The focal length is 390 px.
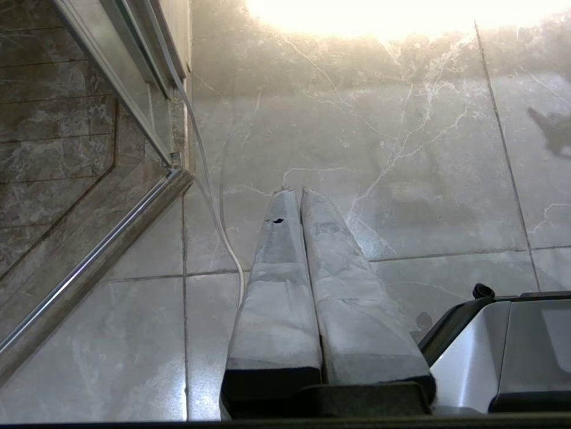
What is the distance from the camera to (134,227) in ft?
2.010

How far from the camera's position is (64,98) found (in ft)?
2.226

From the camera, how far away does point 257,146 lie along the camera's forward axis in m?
0.694

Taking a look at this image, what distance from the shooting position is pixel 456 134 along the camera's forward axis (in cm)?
71.3

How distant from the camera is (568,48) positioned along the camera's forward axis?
0.768m

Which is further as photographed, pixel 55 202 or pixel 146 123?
pixel 55 202

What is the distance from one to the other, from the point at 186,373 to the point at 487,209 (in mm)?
570

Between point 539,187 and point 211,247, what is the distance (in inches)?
22.77

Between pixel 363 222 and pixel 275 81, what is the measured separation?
1.026 ft

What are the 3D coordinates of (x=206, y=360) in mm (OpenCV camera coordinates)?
(-125, 230, 590)

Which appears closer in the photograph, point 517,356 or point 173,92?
point 517,356

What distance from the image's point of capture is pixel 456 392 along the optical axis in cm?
37.9

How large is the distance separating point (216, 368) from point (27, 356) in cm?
29.5

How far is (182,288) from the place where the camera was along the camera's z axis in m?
0.617

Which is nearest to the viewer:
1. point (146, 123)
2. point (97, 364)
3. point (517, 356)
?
point (517, 356)

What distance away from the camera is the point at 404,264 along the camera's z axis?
64.7cm

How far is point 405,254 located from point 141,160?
0.474 meters

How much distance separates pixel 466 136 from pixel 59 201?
0.721 meters

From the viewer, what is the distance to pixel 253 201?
0.666 meters

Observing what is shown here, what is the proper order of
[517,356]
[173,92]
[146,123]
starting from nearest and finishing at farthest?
[517,356], [146,123], [173,92]

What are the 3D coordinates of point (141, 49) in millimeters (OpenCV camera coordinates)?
(-204, -231, 532)

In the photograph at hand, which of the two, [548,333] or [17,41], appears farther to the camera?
[17,41]

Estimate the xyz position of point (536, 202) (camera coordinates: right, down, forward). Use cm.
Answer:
(43.1, -2.0, 68.4)
